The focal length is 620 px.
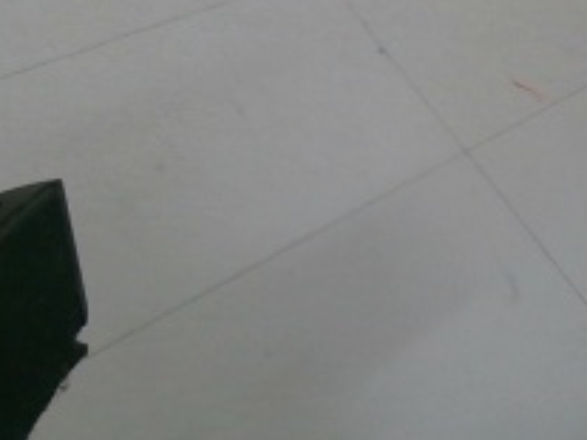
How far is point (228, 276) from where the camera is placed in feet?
0.59

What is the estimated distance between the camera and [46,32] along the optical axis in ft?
0.70

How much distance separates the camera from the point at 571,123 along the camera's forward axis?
0.23 meters

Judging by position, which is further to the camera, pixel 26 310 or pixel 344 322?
pixel 344 322

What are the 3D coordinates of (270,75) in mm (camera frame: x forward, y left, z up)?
(217, 7, 49)

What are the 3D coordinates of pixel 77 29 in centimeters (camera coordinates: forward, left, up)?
(21.5, 7.1, 6.2)

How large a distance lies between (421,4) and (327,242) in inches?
4.43

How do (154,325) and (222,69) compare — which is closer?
(154,325)

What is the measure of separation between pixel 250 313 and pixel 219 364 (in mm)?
17

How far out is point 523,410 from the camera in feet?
0.56

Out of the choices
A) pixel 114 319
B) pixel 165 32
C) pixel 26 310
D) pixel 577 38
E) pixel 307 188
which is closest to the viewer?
pixel 26 310

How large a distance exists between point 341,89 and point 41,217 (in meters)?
0.15

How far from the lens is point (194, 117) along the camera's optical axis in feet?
0.67

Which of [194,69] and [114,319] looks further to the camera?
[194,69]

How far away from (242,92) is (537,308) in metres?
0.12

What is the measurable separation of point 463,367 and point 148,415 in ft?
0.29

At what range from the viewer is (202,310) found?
17.5 cm

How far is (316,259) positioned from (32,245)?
0.374ft

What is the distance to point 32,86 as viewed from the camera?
202 mm

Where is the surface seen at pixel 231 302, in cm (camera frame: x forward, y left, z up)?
(17.7, 1.7, -2.4)

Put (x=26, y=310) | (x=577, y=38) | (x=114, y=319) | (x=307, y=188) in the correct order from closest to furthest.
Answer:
(x=26, y=310) < (x=114, y=319) < (x=307, y=188) < (x=577, y=38)

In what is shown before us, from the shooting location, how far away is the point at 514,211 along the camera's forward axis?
204 millimetres

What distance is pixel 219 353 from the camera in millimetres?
170
